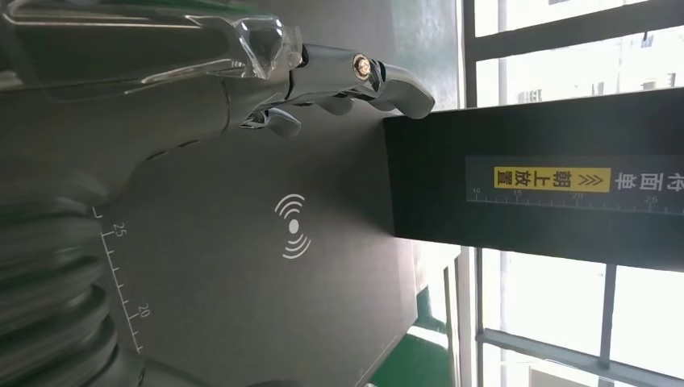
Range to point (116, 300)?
177mm
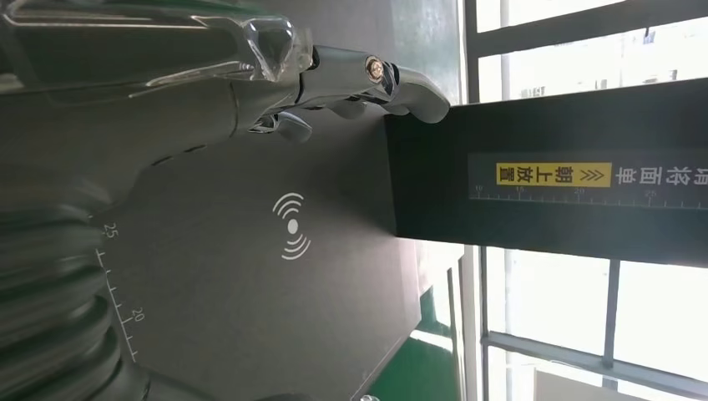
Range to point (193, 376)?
217mm
